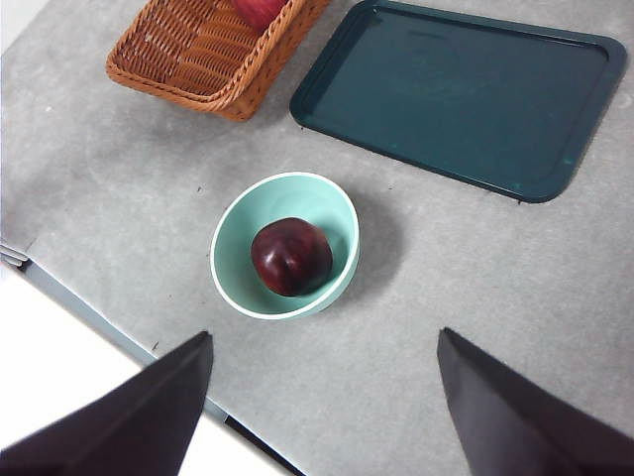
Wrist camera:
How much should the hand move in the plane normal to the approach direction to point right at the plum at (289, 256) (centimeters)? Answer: 2.6 centimeters to the left / 6.0 centimeters down
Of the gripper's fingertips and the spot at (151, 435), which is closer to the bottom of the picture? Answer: the spot at (151, 435)
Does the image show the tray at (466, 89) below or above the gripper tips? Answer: above
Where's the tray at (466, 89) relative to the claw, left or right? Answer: right
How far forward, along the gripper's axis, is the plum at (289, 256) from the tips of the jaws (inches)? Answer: 7.7 inches
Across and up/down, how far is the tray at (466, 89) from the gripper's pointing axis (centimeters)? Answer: 12.6 centimeters to the right / 5.0 centimeters up
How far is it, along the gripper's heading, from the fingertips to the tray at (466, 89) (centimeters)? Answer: 31.5 centimeters
